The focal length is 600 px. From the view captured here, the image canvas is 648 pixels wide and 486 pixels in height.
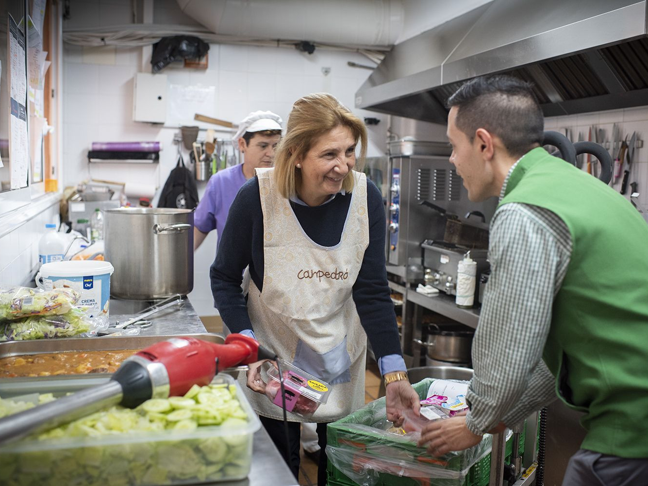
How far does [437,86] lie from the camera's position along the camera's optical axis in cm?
400

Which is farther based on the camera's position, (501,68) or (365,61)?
(365,61)

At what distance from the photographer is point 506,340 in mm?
1259

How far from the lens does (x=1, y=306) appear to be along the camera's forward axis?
1.56 m

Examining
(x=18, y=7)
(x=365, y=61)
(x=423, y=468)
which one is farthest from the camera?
(x=365, y=61)

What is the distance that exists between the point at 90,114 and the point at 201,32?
120 cm

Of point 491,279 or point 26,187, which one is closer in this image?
point 491,279

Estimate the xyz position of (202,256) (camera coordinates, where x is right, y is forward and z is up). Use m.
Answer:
(-1.11, 5.53, -0.12)

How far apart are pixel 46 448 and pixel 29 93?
269 centimetres

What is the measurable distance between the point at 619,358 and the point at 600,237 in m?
0.25

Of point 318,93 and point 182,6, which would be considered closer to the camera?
point 318,93

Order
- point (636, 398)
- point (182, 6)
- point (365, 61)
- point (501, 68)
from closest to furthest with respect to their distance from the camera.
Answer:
1. point (636, 398)
2. point (501, 68)
3. point (182, 6)
4. point (365, 61)

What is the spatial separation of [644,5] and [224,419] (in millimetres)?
2426

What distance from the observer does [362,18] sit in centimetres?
530

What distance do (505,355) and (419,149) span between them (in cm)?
342

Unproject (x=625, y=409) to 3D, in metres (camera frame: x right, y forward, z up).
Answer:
(0.62, 1.22, -0.34)

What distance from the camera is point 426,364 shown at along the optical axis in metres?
4.26

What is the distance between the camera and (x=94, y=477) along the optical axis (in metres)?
0.86

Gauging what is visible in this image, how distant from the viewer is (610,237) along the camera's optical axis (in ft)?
4.01

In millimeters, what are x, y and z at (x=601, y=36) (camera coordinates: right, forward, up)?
(1241, 2678, 924)

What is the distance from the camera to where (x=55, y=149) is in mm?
4780

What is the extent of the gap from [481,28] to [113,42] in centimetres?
309

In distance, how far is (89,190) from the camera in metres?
4.90
